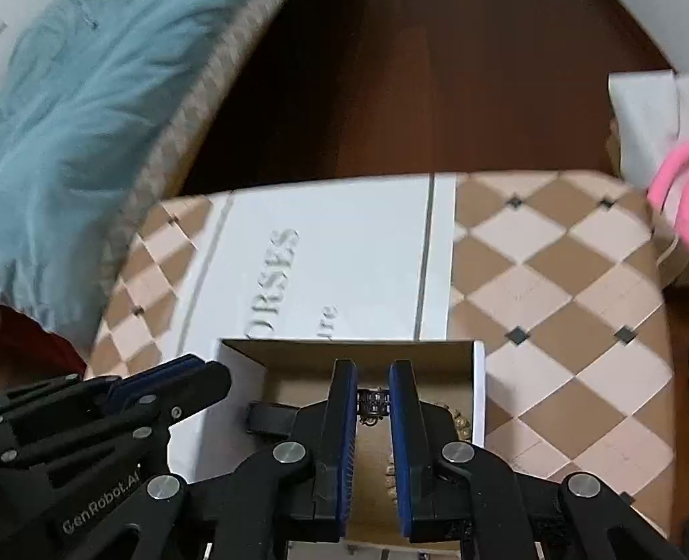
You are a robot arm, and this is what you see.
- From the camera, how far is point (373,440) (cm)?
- About 27.7 centimeters from the camera.
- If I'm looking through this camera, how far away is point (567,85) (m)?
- 0.953 meters, roughly.
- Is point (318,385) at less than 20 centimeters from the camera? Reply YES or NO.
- NO
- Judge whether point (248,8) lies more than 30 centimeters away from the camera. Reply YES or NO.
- YES
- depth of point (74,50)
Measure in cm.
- Close to 113.3 centimeters.
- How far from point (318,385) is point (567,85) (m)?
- The distance is about 1.118 meters.
